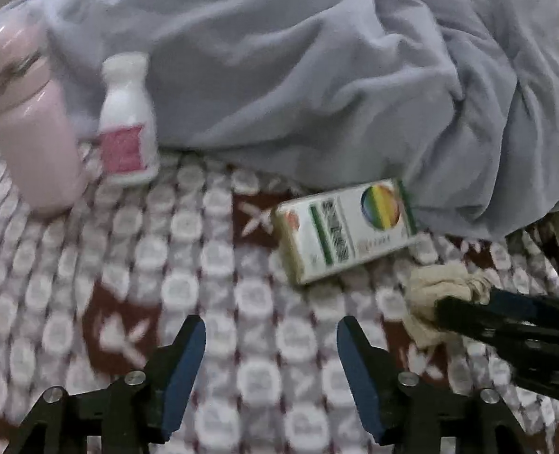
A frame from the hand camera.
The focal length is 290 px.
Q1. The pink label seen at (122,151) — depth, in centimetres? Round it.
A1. Around 20 centimetres

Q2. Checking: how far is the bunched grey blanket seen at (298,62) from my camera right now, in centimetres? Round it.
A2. Around 17 centimetres

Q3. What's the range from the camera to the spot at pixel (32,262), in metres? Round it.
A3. Around 0.16 metres

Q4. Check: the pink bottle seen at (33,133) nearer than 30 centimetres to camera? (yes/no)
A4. Yes

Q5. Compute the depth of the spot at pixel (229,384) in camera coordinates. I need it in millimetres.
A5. Around 145 millimetres

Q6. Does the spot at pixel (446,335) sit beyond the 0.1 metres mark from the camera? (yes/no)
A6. Yes

